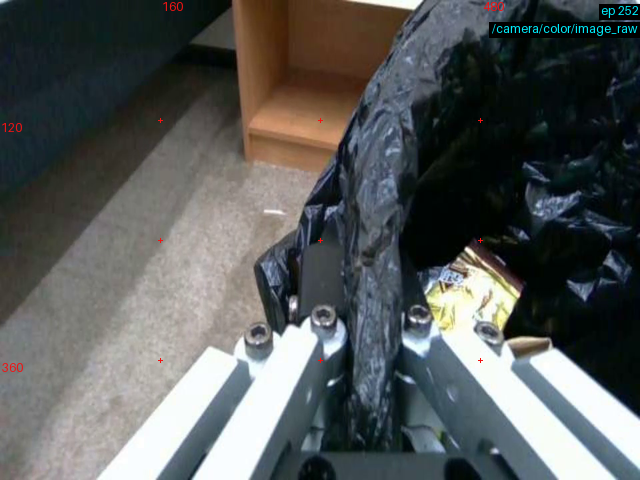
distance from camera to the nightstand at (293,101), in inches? 31.3 in
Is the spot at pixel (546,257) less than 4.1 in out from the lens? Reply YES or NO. NO
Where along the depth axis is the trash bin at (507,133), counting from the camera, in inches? 7.0 in
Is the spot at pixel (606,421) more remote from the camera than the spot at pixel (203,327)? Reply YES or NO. NO
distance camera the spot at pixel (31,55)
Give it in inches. 13.6 in
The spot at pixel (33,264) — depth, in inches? 21.3 in
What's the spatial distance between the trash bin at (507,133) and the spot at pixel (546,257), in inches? 3.2 in
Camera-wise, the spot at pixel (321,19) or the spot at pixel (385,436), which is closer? the spot at pixel (385,436)
